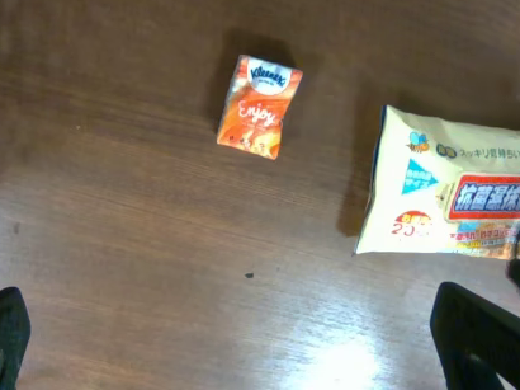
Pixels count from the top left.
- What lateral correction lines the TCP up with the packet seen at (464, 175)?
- Approximately 7.7 inches right.
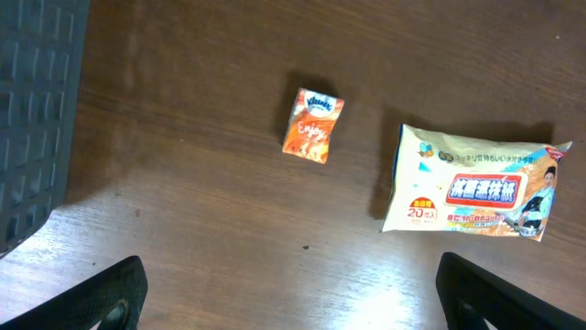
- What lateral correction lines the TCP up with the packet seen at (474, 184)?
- Approximately 8.4 inches right.
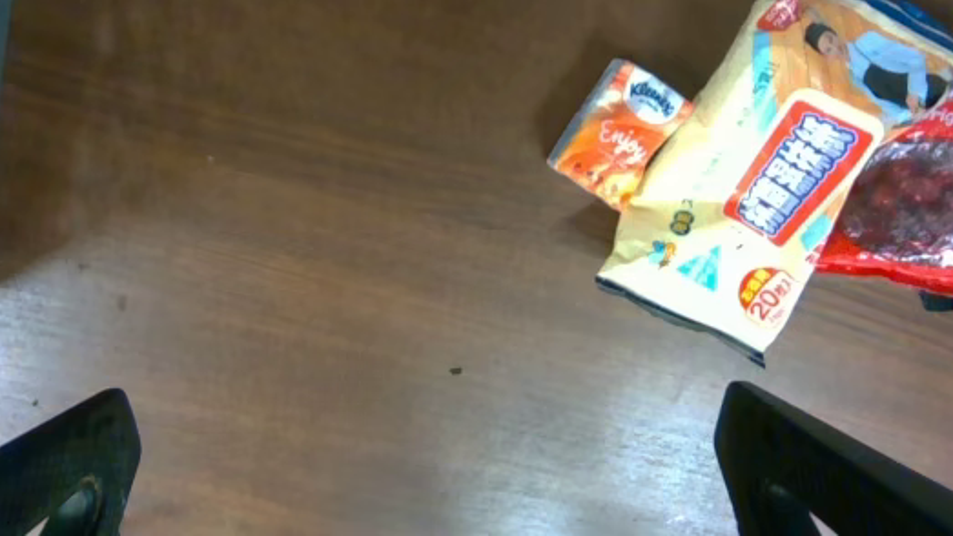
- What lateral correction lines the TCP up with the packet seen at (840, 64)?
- Approximately 8.6 inches right.
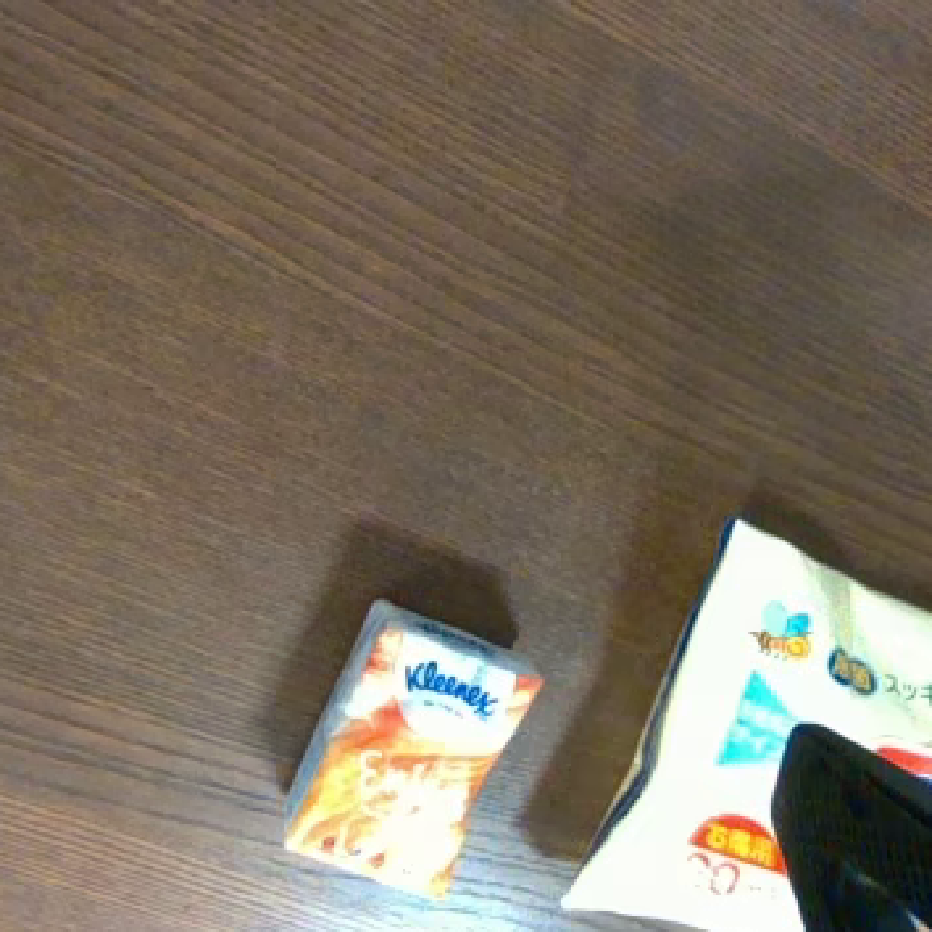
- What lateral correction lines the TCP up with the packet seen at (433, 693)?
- Approximately 0.8 inches right.
